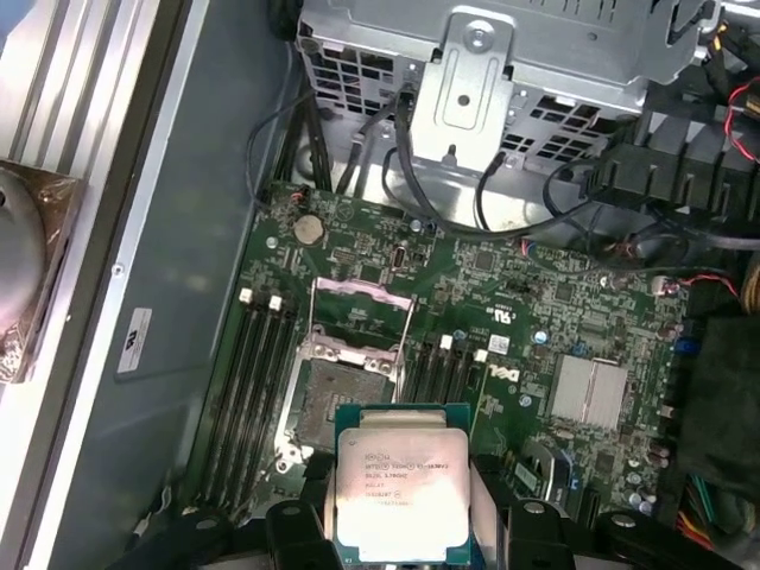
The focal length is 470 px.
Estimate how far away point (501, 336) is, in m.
0.321
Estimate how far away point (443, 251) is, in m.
0.326
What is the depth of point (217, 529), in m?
0.102
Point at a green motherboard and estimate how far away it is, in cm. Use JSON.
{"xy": [555, 355], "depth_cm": 31.9}
